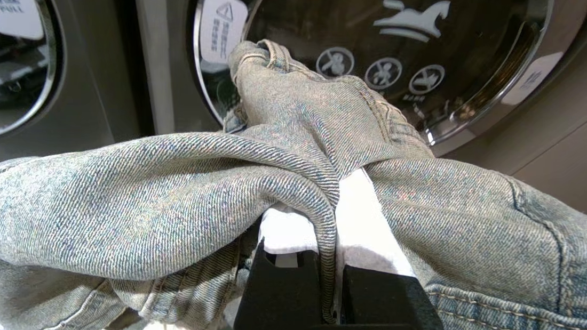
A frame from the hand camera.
So how far away from us is pixel (x=525, y=128) in this picture? In m, please. Round it. 0.64 metres, roughly.
Quick one: depth of pixel (x=194, y=86)? In m, please. Round it. 0.51 metres, roughly.
What's the spatial distance between pixel (x=49, y=97) and pixel (x=209, y=15)? In m, please. Round it. About 0.30 metres.
Farther one, pixel (x=49, y=97) or pixel (x=90, y=1)? Pixel (x=49, y=97) is the farther one.
What is the true 3D distance from pixel (x=525, y=128) to pixel (x=194, y=86)? In m, please. Round it. Roughly 0.59 metres in a straight line.
Less than 0.32 metres between the lens and pixel (x=283, y=18)? Return a boolean. false
Please report the distance between the lens and pixel (x=209, y=15). In m, please. Round it. Close to 0.41 metres.
Give the 3D distance separating pixel (x=90, y=1) and pixel (x=283, y=18). In m, please. Round it. approx 0.24 metres
